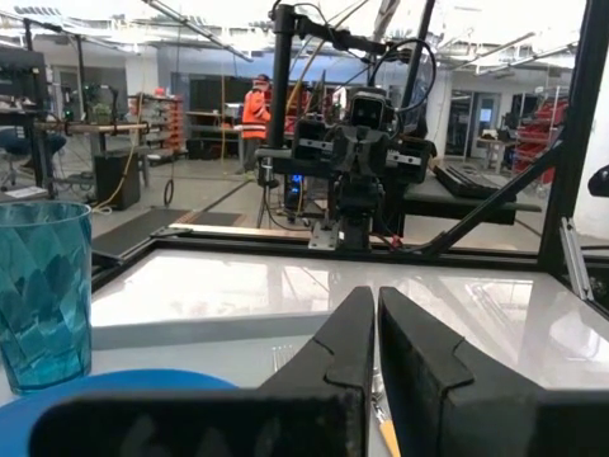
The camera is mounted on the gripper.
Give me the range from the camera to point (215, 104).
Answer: The camera is separated from point (215, 104) by 4.71 meters.
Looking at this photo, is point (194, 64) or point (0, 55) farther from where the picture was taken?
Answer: Between point (194, 64) and point (0, 55), the greater distance from the camera belongs to point (194, 64).
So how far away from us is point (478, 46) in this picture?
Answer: From the lens, point (478, 46) is about 4.23 meters away.
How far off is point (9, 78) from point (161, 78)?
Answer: distance from point (161, 78) to point (9, 78) is roughly 1.58 meters
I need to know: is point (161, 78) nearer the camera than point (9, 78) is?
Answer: no
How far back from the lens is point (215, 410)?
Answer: The distance between the lens and point (215, 410) is 0.04 meters.
